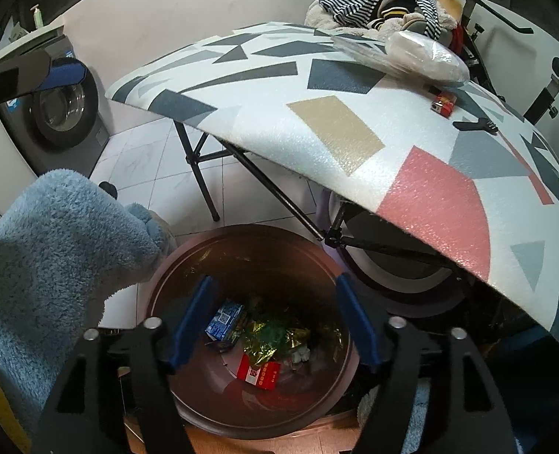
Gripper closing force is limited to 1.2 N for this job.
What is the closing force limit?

The closing force limit is 1.2 N.

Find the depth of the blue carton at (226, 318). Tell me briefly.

Around 15.5 in.

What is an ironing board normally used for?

It is used as a padded surface for ironing clothes.

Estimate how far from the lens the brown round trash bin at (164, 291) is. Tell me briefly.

Somewhere near 10.2 in.

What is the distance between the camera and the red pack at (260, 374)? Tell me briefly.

Approximately 14.0 in.

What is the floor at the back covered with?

Pale tiles

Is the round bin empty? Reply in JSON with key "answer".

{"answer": "no"}

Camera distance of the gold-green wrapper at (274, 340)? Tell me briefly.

15.3 in or so.

